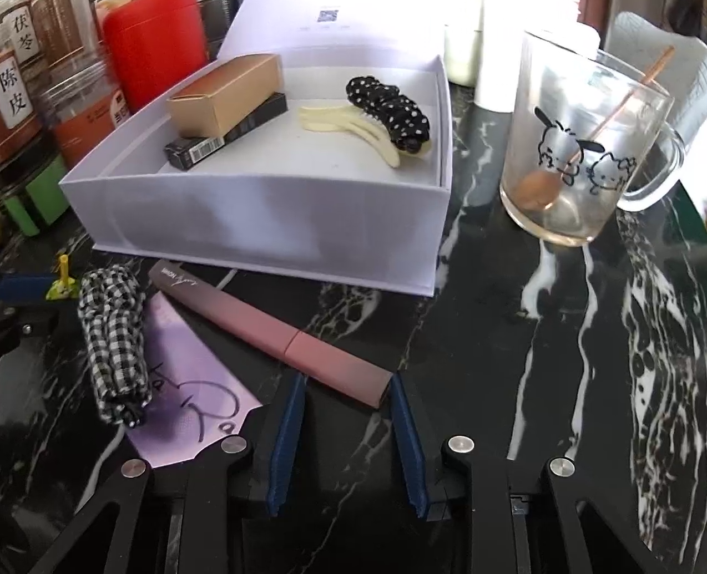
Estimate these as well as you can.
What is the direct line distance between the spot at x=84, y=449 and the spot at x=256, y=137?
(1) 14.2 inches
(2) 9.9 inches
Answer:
(2) 9.9 inches
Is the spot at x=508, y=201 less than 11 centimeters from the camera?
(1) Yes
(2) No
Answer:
(2) No
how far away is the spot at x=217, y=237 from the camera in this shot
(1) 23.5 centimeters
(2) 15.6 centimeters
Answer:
(2) 15.6 centimeters
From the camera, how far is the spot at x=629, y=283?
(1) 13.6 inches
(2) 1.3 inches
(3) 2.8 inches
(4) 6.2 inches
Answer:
(4) 6.2 inches
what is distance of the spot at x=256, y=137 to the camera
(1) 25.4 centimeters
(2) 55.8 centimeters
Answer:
(1) 25.4 centimeters
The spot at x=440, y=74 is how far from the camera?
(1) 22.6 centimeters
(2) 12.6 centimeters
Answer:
(1) 22.6 centimeters
